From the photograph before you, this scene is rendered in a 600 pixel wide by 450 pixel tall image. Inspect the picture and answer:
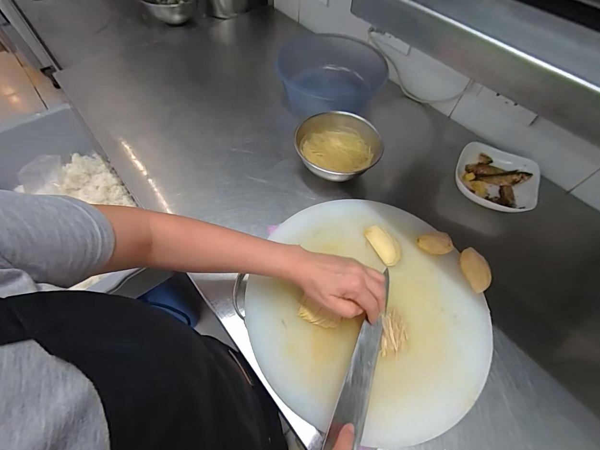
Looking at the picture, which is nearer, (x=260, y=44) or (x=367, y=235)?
(x=367, y=235)

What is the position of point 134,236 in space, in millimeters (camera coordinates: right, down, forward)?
(-182, 12, 318)

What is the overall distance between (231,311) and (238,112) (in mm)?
488

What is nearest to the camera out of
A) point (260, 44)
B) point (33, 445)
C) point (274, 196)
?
point (33, 445)

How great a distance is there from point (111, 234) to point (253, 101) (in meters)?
0.559

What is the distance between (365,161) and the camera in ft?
1.886

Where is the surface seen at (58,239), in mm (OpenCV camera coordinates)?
(-187, 11, 223)

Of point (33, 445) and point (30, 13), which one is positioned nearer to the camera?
point (33, 445)

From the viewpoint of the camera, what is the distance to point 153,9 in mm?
846

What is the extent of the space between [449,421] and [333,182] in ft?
1.381

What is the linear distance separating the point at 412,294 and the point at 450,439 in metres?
0.187

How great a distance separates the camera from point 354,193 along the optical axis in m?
0.605

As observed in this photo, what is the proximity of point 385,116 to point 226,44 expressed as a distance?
0.584 metres

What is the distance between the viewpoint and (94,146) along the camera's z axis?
881 millimetres

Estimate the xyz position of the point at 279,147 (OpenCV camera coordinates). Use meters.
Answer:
(-0.046, -0.173, 0.641)

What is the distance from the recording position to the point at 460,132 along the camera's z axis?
751mm

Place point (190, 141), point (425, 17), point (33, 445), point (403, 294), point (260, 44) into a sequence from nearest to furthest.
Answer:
point (33, 445)
point (425, 17)
point (403, 294)
point (190, 141)
point (260, 44)

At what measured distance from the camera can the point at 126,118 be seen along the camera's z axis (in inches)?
26.44

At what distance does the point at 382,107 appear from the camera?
0.804m

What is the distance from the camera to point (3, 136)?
796mm

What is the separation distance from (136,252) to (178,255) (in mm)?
44

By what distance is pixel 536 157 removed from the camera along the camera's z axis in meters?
0.608

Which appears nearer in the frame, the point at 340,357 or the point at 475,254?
the point at 340,357
